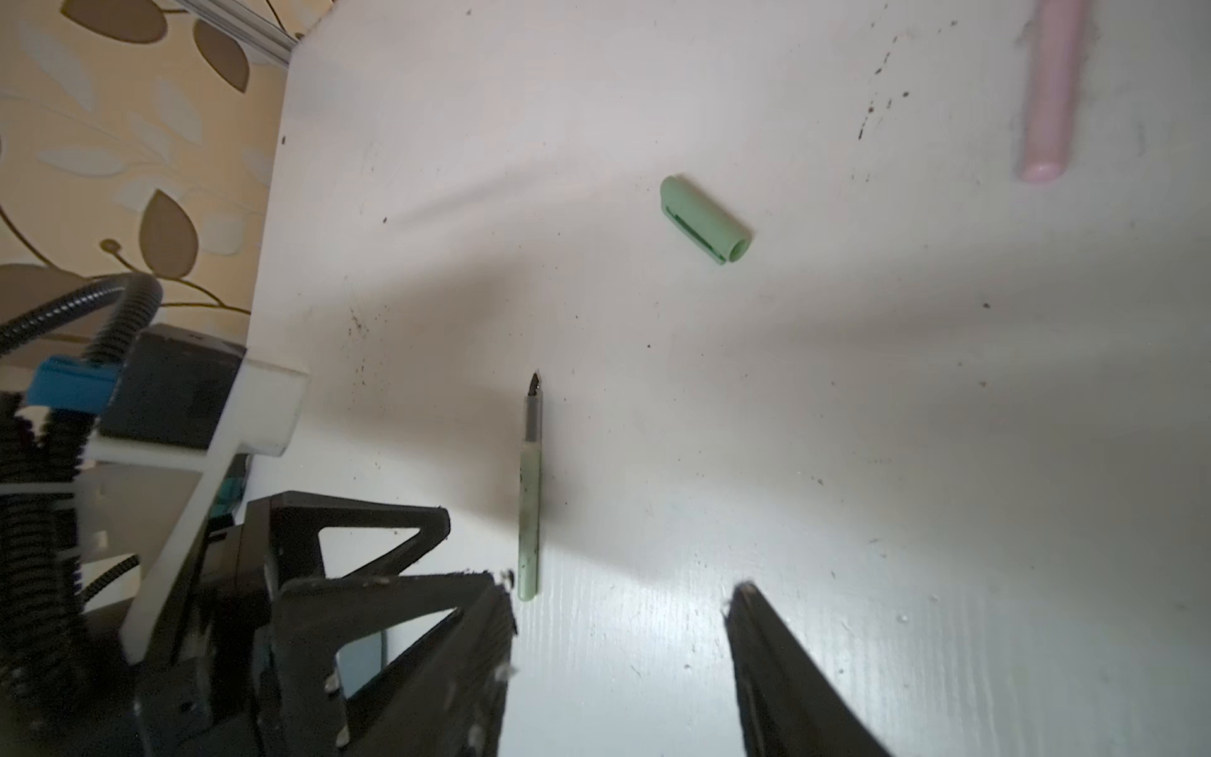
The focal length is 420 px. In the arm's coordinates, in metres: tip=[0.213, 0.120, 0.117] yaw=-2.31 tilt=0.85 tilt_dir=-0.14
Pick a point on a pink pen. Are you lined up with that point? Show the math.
Pink pen: pixel (1049, 151)
Where the gripper would land, going straight down: (753, 536)
Offset right in the picture ≈ 0.112 m
Offset up in the picture ≈ 0.128 m
Picture right, in the arm's axes = (cos(yaw), sin(yaw)) = (cos(-2.31), sin(-2.31)) = (-0.674, -0.739)
Picture up, in the arm's axes = (-sin(yaw), cos(yaw)) = (0.739, -0.674)
Move = offset right × picture right + offset up × picture up = 0.112 × (-0.674, -0.739) + 0.128 × (0.739, -0.674) = (0.019, -0.169) m
Target = tip + move = (0.213, 0.120) + (0.019, -0.169) = (0.232, -0.049) m
Length of the move = √(0.019² + (-0.169)²) = 0.170 m
Lined up (within 0.02 m)? 0.170 ≥ 0.02, so no
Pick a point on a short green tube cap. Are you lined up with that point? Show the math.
Short green tube cap: pixel (704, 222)
Where the gripper would land, going straight down: (753, 536)
Offset right in the picture ≈ -0.011 m
Offset up in the picture ≈ 0.138 m
Picture right, in the arm's axes = (cos(yaw), sin(yaw)) = (cos(-2.31), sin(-2.31)) = (-0.674, -0.739)
Picture up, in the arm's axes = (-sin(yaw), cos(yaw)) = (0.739, -0.674)
Move = offset right × picture right + offset up × picture up = -0.011 × (-0.674, -0.739) + 0.138 × (0.739, -0.674) = (0.109, -0.085) m
Target = tip + move = (0.213, 0.120) + (0.109, -0.085) = (0.322, 0.035) m
Length of the move = √(0.109² + (-0.085)²) = 0.138 m
Lined up (within 0.02 m)? 0.138 ≥ 0.02, so no
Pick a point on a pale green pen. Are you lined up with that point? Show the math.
Pale green pen: pixel (532, 448)
Where the gripper would land, going straight down: (753, 536)
Offset right in the picture ≈ -0.131 m
Offset up in the picture ≈ 0.038 m
Picture right, in the arm's axes = (cos(yaw), sin(yaw)) = (cos(-2.31), sin(-2.31)) = (-0.674, -0.739)
Picture up, in the arm's axes = (-sin(yaw), cos(yaw)) = (0.739, -0.674)
Move = offset right × picture right + offset up × picture up = -0.131 × (-0.674, -0.739) + 0.038 × (0.739, -0.674) = (0.116, 0.071) m
Target = tip + move = (0.213, 0.120) + (0.116, 0.071) = (0.329, 0.191) m
Length of the move = √(0.116² + 0.071²) = 0.136 m
Lined up (within 0.02 m)? 0.136 ≥ 0.02, so no
